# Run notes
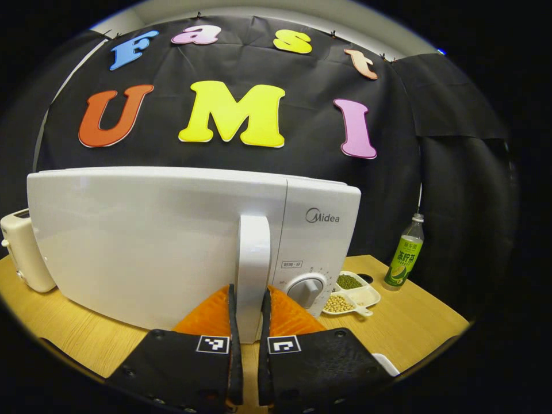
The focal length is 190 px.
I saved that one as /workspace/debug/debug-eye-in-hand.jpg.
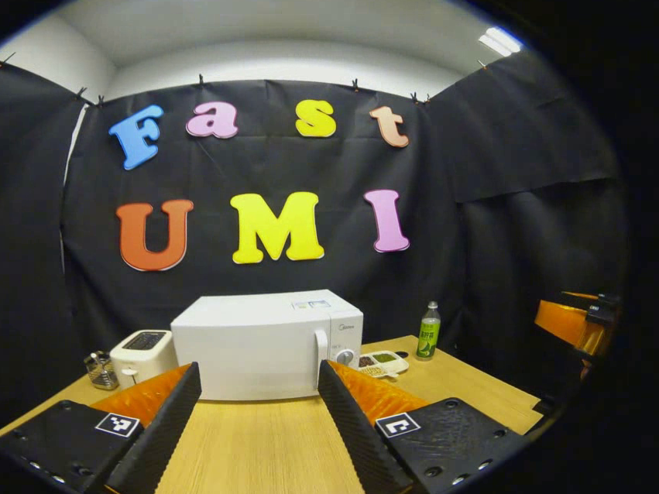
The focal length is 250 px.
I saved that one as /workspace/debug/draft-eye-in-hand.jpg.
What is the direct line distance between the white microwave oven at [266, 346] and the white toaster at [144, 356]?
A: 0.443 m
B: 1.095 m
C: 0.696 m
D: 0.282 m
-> D: 0.282 m
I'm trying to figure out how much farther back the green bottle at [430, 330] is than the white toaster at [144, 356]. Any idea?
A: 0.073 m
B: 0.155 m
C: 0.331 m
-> C: 0.331 m
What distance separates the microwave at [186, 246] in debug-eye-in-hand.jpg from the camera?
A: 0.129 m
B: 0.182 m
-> A: 0.129 m
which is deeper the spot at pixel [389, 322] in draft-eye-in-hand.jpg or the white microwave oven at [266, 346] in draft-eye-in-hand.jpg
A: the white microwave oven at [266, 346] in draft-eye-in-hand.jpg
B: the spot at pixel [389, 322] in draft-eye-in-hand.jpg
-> B: the spot at pixel [389, 322] in draft-eye-in-hand.jpg
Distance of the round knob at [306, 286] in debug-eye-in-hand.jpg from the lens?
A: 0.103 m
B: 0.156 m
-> B: 0.156 m
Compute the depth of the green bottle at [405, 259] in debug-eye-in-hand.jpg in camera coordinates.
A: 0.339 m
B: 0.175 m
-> A: 0.339 m
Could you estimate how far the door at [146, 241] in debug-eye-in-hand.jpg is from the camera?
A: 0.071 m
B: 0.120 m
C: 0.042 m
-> B: 0.120 m
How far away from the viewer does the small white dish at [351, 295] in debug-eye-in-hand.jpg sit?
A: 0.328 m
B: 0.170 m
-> A: 0.328 m
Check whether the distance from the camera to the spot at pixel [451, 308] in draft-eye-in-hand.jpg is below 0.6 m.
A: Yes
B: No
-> B: No
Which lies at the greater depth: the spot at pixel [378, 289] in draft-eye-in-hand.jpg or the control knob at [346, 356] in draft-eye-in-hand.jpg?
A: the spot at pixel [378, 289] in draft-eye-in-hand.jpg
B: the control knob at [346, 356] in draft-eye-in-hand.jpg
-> A: the spot at pixel [378, 289] in draft-eye-in-hand.jpg
